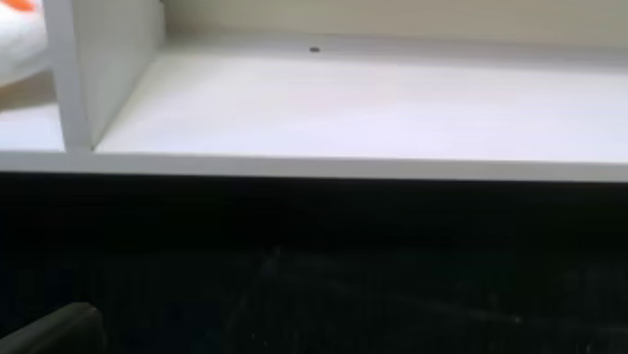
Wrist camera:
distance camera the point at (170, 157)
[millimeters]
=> 311 millimeters from the camera.
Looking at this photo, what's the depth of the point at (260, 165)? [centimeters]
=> 31.1 centimeters from the camera.
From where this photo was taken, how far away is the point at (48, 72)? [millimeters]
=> The point at (48, 72) sits about 371 millimeters away.
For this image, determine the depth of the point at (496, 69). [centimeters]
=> Approximately 42.9 centimeters.
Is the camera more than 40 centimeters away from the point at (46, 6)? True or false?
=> False.
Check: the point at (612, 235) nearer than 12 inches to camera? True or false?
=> False.
